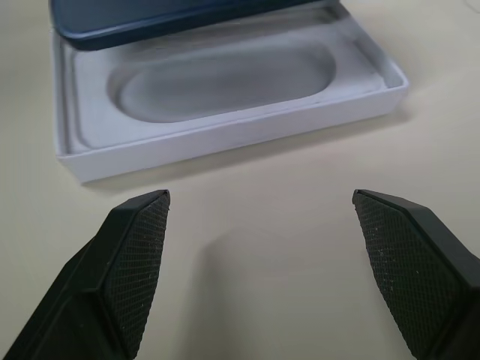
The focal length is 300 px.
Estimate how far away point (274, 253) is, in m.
0.126
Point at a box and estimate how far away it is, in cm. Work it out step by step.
Location: (224, 143)
Edges: (55, 110), (398, 68)
Span in the image = sqrt((398 - 55)^2 + (110 - 68)^2) = 346 px
Physical span ≈ 19.0 cm
Depth = focal length * physical span / span in the image = 300 * 19.0 / 346 = 16.5 cm
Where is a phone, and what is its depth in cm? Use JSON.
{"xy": [172, 19], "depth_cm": 11.8}
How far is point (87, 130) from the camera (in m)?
0.157
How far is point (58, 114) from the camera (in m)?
0.151
